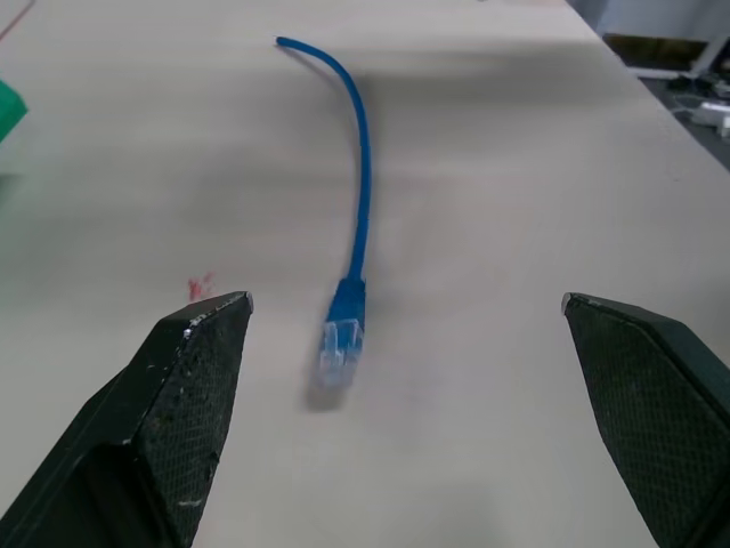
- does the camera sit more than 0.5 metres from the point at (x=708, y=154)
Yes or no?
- no
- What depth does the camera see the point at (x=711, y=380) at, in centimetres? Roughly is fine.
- Maybe 6 centimetres.
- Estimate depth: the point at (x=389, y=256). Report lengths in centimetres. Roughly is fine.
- I'd say 17 centimetres.
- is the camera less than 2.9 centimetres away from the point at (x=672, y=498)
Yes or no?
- no
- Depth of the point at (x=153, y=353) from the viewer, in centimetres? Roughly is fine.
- Roughly 7 centimetres from the viewpoint.
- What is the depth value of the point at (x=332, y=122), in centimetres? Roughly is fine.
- 22 centimetres.
